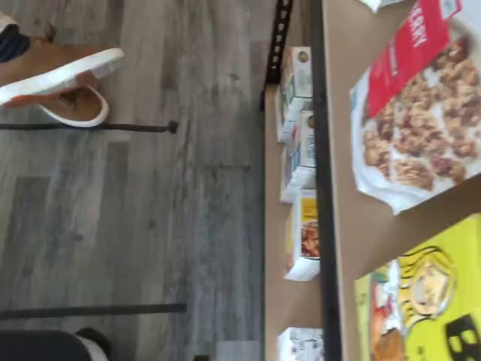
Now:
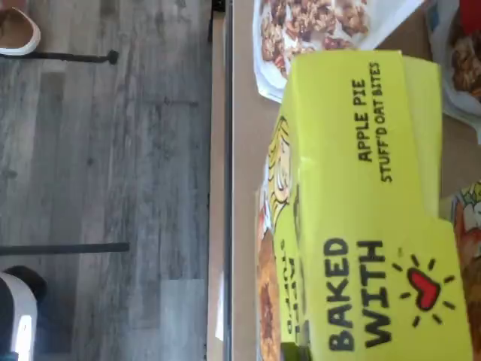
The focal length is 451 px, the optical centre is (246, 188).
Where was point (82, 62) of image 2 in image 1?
[144, 131]
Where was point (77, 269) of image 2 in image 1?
[138, 330]
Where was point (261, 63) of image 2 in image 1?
[363, 167]
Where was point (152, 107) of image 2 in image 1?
[209, 172]
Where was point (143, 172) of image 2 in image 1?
[200, 234]
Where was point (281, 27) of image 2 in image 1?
[388, 142]
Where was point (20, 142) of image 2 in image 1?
[88, 206]
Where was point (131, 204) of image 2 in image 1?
[189, 266]
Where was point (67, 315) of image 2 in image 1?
out of view
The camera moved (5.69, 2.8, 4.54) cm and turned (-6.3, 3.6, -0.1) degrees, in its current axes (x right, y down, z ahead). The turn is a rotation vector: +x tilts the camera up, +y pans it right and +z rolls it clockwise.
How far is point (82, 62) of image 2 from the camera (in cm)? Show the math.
In image 1: (144, 131)
Lens distortion: small
Without the rotation = (144, 131) rotated by (6.3, -3.6, 0.1) degrees = (111, 78)
Parallax in x = 111 - 82 = 29 px
Pixels from centre = 111 - 246 = -135 px
Depth = (focal length * move right - pixels from centre * move ahead) / parallax = (451 * 5.69 - (-135) * 4.54) / 29 = (2566.19 - (-612.9)) / 29 = 3179.09 / 29 = 109.6 cm
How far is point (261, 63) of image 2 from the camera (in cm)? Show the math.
In image 1: (363, 167)
Lens distortion: small
Without the rotation = (363, 167) rotated by (6.3, -3.6, 0.1) degrees = (334, 118)
Parallax in x = 334 - 261 = 73 px
Pixels from centre = 334 - 246 = 88 px
Depth = (focal length * move right - pixels from centre * move ahead) / parallax = (451 * 5.69 - 88 * 4.54) / 73 = (2566.19 - 399.52) / 73 = 2166.67 / 73 = 29.7 cm
